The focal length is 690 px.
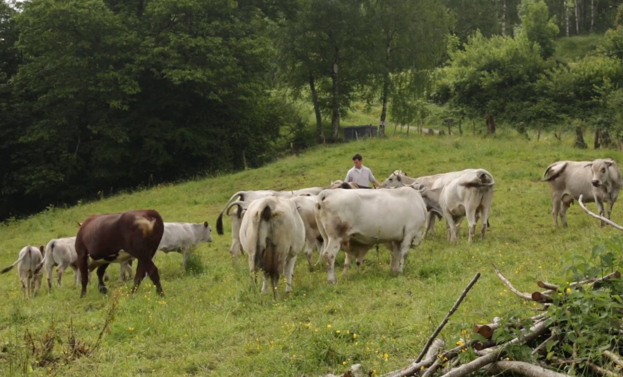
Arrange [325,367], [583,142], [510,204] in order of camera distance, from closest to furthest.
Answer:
[325,367] → [510,204] → [583,142]

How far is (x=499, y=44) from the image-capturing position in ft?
169

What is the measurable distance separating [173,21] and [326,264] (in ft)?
88.7

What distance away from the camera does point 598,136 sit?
30.2 metres

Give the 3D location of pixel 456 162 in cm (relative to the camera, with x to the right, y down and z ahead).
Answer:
(575, -102, 2744)

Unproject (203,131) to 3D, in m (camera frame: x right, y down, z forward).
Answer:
(-5.91, -3.11, 37.78)

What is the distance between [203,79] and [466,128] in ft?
62.8

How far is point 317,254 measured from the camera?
15710 millimetres

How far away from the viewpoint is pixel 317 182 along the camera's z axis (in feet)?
87.6

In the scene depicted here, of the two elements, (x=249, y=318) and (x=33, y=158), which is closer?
(x=249, y=318)

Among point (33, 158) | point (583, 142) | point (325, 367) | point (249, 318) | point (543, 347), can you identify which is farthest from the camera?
point (33, 158)

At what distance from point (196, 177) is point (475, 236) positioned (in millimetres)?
21776

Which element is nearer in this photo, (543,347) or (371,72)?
(543,347)

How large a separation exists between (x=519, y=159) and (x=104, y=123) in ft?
67.8

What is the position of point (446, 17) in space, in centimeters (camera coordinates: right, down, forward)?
(831, -1048, 4240)

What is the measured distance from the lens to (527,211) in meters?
19.3

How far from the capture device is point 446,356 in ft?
19.6

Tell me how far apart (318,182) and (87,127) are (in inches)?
616

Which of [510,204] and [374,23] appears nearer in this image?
[510,204]

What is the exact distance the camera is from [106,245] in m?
12.8

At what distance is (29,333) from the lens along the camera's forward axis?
8.25m

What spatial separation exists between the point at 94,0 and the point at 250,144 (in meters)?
11.6

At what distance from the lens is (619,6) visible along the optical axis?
63695 mm
